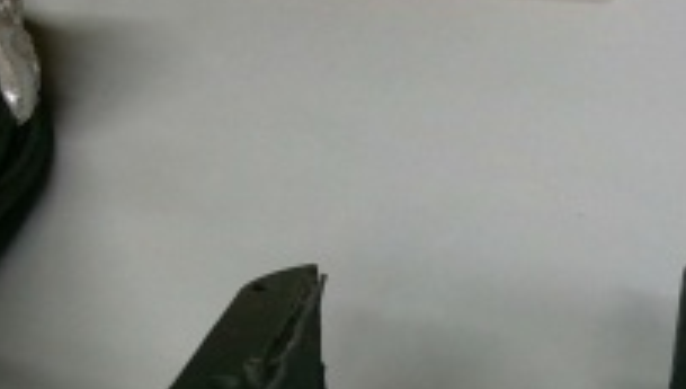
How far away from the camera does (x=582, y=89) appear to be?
0.151 meters

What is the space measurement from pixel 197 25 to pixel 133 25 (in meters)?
0.018

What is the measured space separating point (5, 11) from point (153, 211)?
0.052 meters

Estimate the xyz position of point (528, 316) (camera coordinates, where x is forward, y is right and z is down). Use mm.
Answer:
(121, 32, 21)

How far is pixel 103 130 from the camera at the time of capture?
177 millimetres

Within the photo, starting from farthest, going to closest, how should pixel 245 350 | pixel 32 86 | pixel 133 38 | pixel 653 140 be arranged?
pixel 133 38, pixel 32 86, pixel 653 140, pixel 245 350

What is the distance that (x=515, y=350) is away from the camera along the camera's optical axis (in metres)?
0.118

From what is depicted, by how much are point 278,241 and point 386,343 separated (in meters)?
0.032

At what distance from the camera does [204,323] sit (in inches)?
5.36

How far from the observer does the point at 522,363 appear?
0.381ft

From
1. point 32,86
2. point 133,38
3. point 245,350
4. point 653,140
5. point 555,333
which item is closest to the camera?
point 245,350

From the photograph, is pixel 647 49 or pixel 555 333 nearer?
pixel 555 333

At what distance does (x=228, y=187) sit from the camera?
0.157 m

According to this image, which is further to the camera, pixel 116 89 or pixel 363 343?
pixel 116 89

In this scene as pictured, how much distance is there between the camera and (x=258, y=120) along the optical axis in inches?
6.59

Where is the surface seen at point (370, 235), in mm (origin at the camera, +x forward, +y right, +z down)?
(140, 6, 8)

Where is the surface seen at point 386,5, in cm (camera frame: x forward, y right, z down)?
(18.3, 1.1, -4.5)

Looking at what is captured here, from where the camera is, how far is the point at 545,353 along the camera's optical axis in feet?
0.381

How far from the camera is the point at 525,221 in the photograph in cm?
13.3

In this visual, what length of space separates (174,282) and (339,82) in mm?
58

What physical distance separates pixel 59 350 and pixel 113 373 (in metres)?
0.013
